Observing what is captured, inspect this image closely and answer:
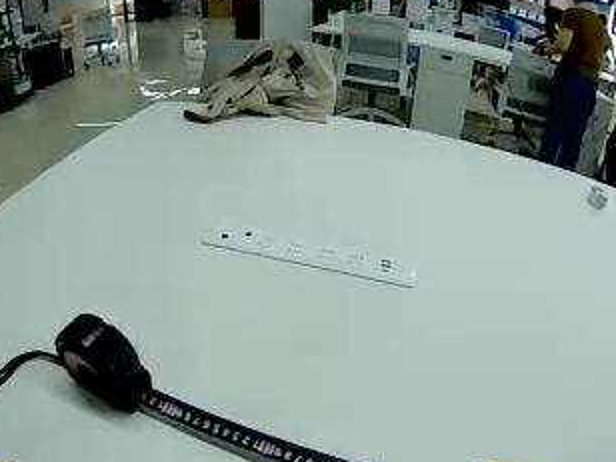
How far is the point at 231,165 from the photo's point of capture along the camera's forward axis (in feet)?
2.643

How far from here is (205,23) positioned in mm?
5622

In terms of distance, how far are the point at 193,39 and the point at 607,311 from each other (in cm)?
594.9

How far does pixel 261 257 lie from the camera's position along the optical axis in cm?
57.0

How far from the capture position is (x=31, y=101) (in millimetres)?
3804

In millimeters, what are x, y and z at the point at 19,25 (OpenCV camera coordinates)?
(-3485, -2756, 3967)

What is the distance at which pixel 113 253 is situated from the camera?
55.7 cm

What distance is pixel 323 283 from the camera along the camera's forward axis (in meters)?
0.537

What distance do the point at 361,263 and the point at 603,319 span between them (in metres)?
0.393

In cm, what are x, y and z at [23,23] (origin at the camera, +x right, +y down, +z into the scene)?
(-358.1, -289.8, 415.4)

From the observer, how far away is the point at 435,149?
96.0cm

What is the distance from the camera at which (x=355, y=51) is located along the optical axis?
112.05 inches

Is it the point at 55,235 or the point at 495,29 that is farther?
the point at 495,29

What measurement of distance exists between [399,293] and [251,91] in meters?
0.790

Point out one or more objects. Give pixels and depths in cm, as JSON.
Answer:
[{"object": "crumpled cloth", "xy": [273, 81], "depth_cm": 110.4}]

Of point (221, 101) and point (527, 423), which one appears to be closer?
point (527, 423)

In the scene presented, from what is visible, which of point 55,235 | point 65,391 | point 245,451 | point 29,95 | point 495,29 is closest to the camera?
point 245,451

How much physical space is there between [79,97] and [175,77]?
41.11 inches
